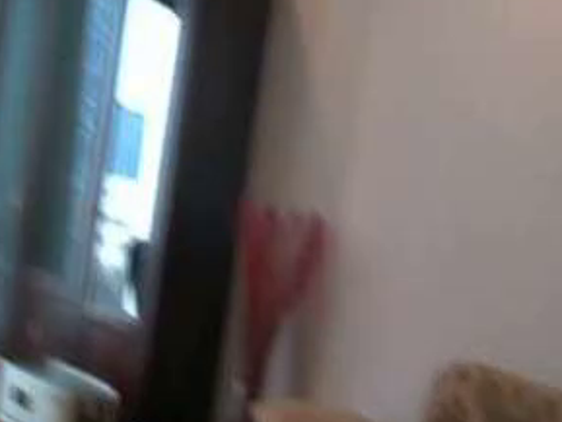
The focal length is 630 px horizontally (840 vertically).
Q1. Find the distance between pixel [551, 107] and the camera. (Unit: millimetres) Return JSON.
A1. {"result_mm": 2096}

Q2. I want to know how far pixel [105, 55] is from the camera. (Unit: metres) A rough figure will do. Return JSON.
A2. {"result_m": 3.10}

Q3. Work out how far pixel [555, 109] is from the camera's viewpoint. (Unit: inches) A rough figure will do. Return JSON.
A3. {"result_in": 82}

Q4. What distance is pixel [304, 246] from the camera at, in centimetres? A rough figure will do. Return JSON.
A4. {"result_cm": 263}

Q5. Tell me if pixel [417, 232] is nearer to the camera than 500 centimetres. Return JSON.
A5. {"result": true}

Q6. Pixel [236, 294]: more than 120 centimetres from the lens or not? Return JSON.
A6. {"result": true}

